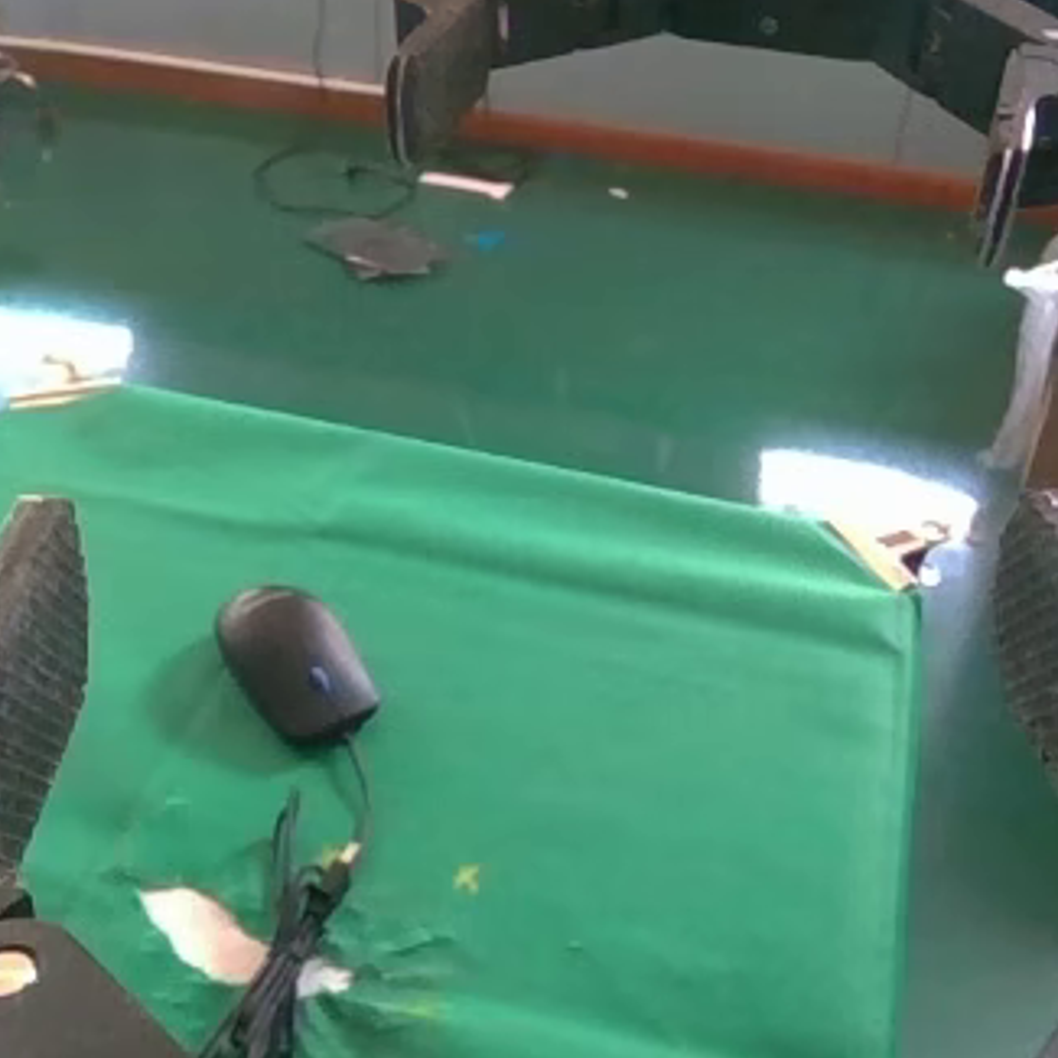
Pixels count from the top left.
Operator: Would the mouse get closer to the centre if the camera's view shifted right?
Robot: no
Operator: When adding a border on one side to centre the mouse, which side is left without a border, left or right?
Robot: right
